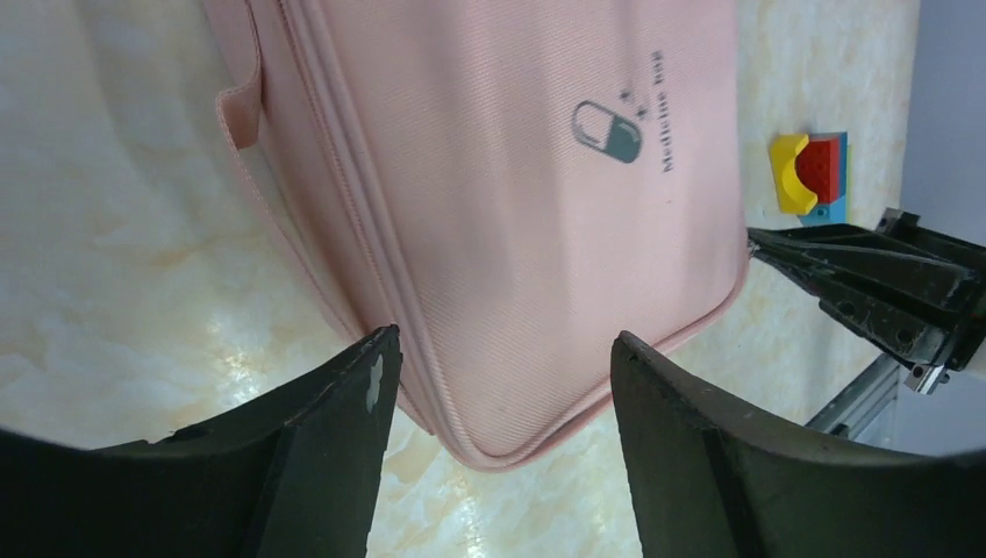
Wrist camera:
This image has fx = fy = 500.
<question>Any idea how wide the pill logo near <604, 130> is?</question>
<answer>0.017 metres</answer>
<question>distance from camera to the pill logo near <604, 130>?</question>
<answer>0.204 metres</answer>
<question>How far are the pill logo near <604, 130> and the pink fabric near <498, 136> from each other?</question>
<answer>0.052 metres</answer>
